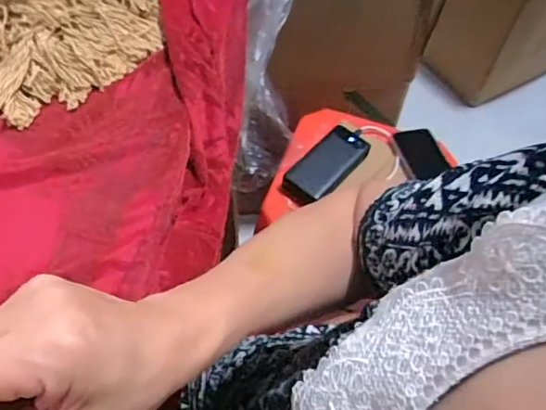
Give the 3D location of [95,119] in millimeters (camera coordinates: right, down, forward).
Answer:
(-162, -79, 483)

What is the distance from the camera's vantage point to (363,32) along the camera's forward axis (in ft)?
3.180

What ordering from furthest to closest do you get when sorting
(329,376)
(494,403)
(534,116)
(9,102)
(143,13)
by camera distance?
(534,116), (143,13), (9,102), (329,376), (494,403)

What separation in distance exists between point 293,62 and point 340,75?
10.5 cm

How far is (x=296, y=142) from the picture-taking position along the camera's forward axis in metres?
0.893

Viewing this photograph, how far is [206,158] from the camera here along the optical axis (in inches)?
19.47

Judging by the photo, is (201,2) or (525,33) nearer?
(201,2)

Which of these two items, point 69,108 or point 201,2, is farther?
point 201,2

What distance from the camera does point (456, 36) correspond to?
1423 millimetres

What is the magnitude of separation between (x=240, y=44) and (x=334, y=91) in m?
0.503

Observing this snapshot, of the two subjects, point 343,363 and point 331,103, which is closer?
point 343,363

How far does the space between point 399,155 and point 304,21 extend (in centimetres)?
28.8

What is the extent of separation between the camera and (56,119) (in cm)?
48.2

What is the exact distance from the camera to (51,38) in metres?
0.499

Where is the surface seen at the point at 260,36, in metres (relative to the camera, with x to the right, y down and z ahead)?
(-0.021, -0.268, 0.840)

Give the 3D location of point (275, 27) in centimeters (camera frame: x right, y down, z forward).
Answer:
(0.4, -28.2, 83.7)

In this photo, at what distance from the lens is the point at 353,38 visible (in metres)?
0.979

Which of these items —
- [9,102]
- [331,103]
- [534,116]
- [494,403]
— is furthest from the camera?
[534,116]

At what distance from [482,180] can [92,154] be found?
1.057 feet

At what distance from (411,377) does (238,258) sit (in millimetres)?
143

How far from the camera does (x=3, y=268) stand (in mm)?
398

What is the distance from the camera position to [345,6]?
3.003 ft

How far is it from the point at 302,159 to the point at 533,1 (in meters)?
0.965
